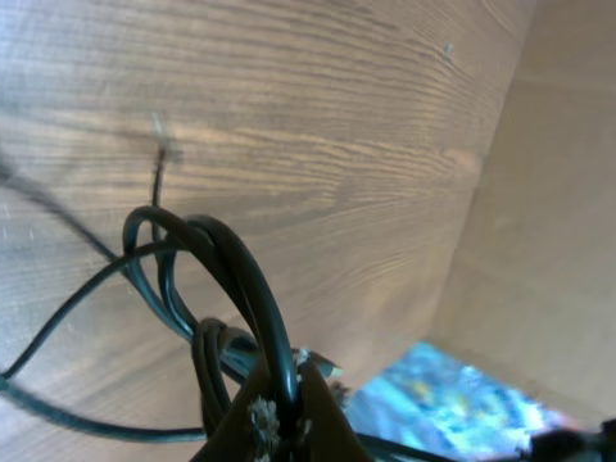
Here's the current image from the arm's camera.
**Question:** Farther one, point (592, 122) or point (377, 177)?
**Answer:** point (592, 122)

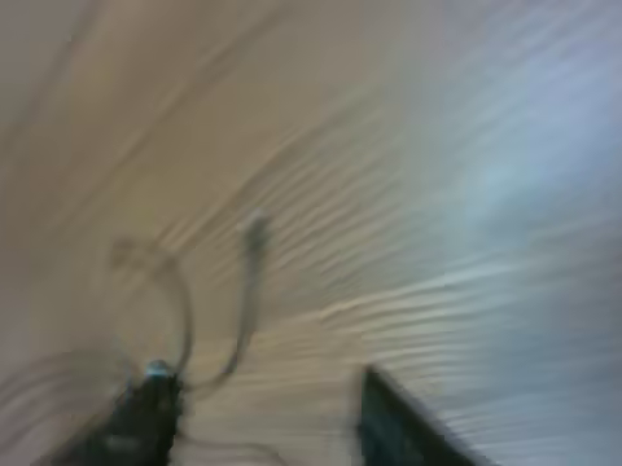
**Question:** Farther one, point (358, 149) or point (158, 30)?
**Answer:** point (158, 30)

